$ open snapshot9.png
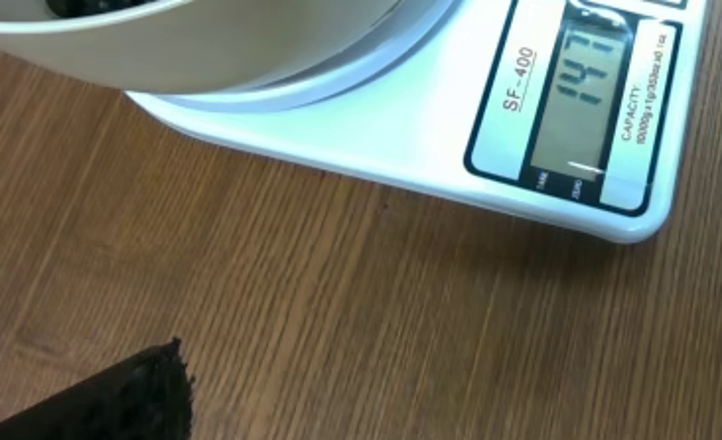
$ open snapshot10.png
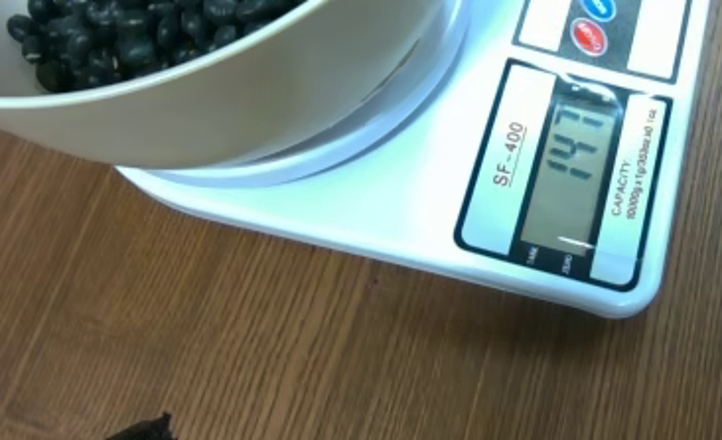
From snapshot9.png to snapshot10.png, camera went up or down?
Up.

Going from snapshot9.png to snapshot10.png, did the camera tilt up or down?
Up.

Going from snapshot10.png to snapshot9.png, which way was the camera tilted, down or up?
Down.

